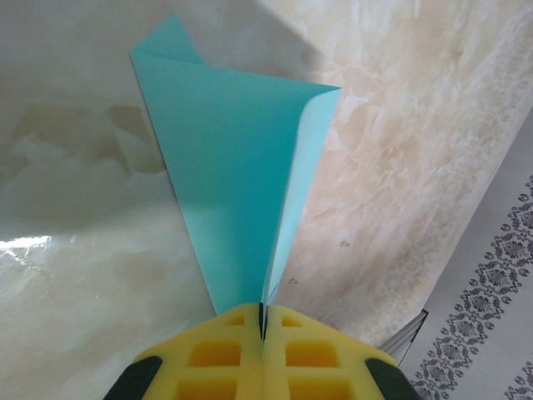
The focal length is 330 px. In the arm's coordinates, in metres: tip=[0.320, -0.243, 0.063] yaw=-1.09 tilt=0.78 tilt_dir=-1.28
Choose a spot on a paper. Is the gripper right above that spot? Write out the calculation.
Paper: at (241, 135)
Spot straight below the gripper: (173, 242)
Gap right in the picture ≈ 0.032 m
Gap up in the picture ≈ 0.034 m
Picture right, in the arm's axes = (cos(yaw), sin(yaw)) = (cos(-1.09), sin(-1.09)) = (0.462, -0.887)
Picture up, in the arm's axes = (-sin(yaw), cos(yaw)) = (0.887, 0.462)
Move = gap right × picture right + gap up × picture up = 0.032 × (0.462, -0.887) + 0.034 × (0.887, 0.462) = (0.045, -0.013) m
Goal = tip + move = (0.320, -0.243) + (0.045, -0.013) = (0.365, -0.256) m
Length of the move = √(0.045² + (-0.013)²) = 0.047 m
Lined up (within 0.02 m)? 0.047 ≥ 0.02, so no
